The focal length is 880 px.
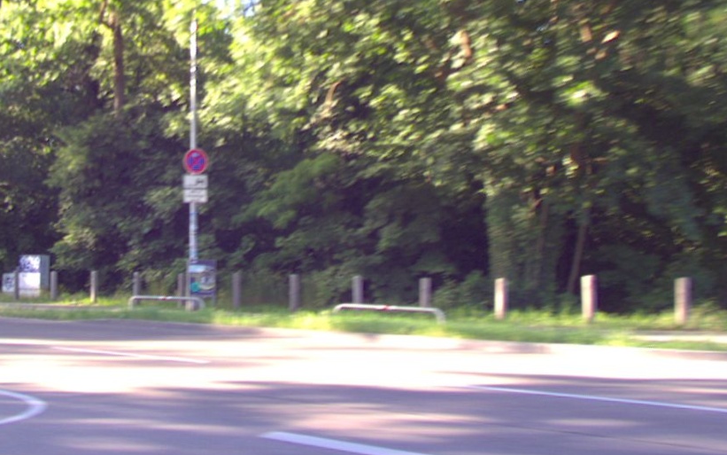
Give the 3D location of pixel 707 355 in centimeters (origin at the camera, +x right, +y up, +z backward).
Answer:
(420, -156, -1217)

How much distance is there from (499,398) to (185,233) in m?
17.1

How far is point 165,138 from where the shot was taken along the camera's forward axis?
2756cm

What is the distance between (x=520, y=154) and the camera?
17283 mm

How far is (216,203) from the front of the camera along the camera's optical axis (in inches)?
895

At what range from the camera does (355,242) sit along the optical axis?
2171 centimetres

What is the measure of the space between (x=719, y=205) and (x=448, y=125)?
5630 mm

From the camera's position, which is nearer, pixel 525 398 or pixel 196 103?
pixel 525 398

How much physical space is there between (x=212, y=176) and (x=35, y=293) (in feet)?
26.4

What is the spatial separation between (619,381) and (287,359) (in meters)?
3.95

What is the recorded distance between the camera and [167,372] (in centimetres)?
1033

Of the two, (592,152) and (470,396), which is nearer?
(470,396)

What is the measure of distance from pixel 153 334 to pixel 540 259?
9.55 metres

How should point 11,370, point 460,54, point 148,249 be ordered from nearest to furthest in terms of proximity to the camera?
1. point 11,370
2. point 460,54
3. point 148,249

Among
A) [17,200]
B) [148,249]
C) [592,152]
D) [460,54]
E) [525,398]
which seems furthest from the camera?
[17,200]

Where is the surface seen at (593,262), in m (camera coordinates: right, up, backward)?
(6.12, -0.93, -26.04)

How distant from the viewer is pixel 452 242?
23.2 meters

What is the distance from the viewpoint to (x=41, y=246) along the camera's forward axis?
3009 cm

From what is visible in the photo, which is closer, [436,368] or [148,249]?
[436,368]

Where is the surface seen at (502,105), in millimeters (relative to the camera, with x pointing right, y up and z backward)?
(2619, 2335, -18331)

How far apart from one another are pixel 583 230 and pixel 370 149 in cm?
513

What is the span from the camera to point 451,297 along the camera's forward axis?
65.4ft

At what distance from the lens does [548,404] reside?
8.77 metres
